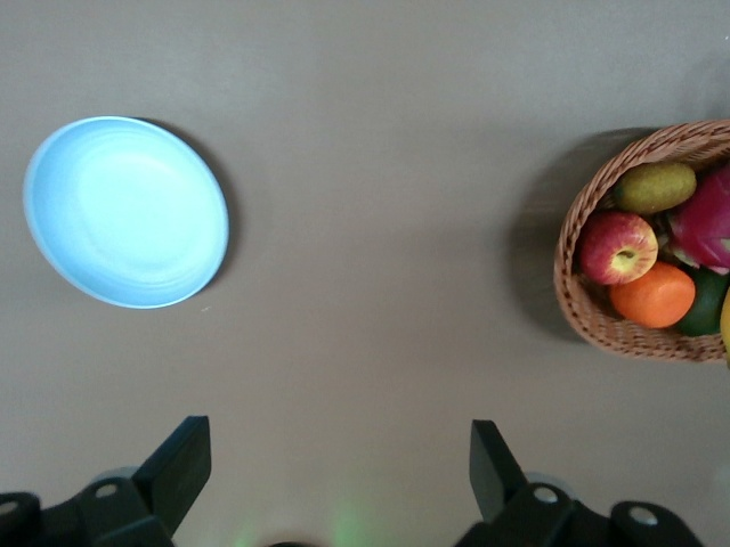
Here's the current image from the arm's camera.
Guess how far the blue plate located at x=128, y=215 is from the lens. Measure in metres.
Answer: 0.465 metres
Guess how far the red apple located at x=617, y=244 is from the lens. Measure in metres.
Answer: 0.411 metres
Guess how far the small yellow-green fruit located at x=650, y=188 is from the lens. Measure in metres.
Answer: 0.405 metres
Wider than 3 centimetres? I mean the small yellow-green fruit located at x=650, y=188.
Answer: yes
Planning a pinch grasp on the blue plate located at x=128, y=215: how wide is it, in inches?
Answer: 7.9 inches
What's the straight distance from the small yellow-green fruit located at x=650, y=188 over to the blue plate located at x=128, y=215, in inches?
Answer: 20.4 inches
